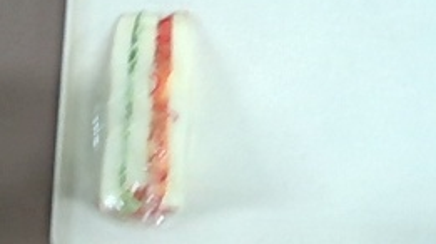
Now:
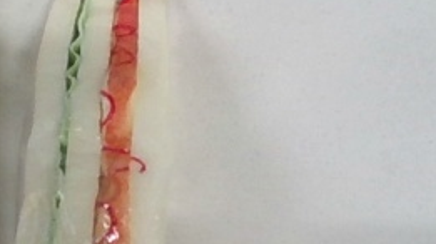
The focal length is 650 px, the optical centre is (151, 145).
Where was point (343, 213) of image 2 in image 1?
[298, 161]
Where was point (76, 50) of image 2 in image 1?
[134, 50]
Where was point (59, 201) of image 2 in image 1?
[129, 134]
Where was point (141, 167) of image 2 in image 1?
[174, 118]
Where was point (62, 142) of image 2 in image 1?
[128, 102]
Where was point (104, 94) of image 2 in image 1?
[151, 77]
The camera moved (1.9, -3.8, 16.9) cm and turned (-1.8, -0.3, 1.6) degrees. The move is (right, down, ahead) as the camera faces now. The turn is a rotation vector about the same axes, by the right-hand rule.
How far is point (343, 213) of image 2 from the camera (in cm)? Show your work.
Same point in image 1: (298, 161)
Lens distortion: small
Without the rotation = (298, 161) rotated by (1.8, 0.3, -1.6) degrees = (302, 136)
Disparity in y = 136 - 213 = -77 px
Pixels from centre = 136 - 145 = -9 px
Depth = (focal length * move down - pixels from centre * move ahead) / disparity = (650 * (-3.8) - (-9) * 16.9) / (-77) = (-2470 - (-152.1)) / (-77) = -2317.9 / (-77) = 30.1 cm
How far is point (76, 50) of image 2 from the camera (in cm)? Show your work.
Same point in image 1: (134, 50)
Lens distortion: small
Without the rotation = (134, 50) rotated by (1.8, 0.3, -1.6) degrees = (134, 30)
Disparity in x = 134 - 76 = 58 px
Pixels from centre = 134 - 151 = -17 px
Depth = (focal length * move right - pixels from centre * move ahead) / disparity = (650 * 1.9 - (-17) * 16.9) / 58 = (1235 - (-287.3)) / 58 = 1522.3 / 58 = 26.2 cm
